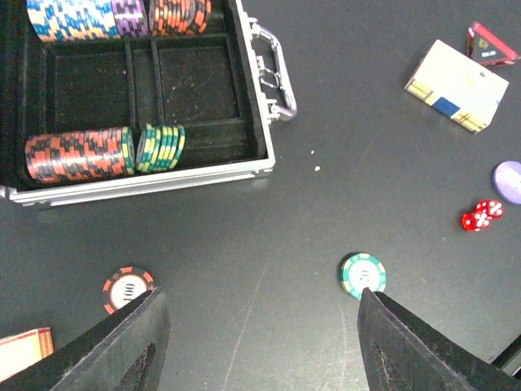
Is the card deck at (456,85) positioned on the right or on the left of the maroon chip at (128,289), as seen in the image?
Right
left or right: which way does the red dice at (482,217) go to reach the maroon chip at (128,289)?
Left
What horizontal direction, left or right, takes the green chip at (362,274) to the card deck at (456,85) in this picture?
Right
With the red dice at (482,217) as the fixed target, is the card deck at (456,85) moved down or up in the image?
Down
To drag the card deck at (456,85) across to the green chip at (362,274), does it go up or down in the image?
Down
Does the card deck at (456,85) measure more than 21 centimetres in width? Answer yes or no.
No
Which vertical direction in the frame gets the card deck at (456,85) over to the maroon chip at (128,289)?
Down
